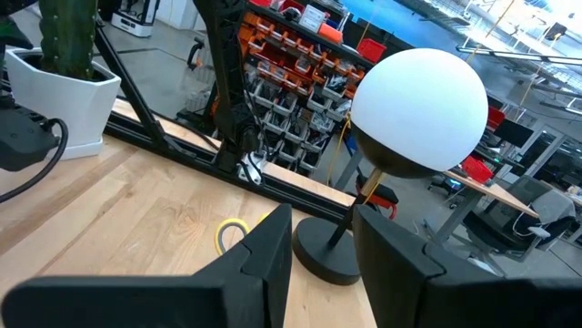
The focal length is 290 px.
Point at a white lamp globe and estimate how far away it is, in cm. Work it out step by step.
Position in the image: (419, 106)
Edges: (405, 51), (434, 172)
Size in the image = √((434 - 405)² + (172 - 51)²) = 124 px
Real size ≈ 17.8 cm
Distance = focal length · real size / size in the image = 290 · 17.8 / 124 = 41.6 cm
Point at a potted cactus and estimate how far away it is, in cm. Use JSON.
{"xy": [64, 86], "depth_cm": 42.3}
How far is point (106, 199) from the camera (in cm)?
44.8
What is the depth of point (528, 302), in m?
0.035
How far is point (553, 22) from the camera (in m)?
3.757
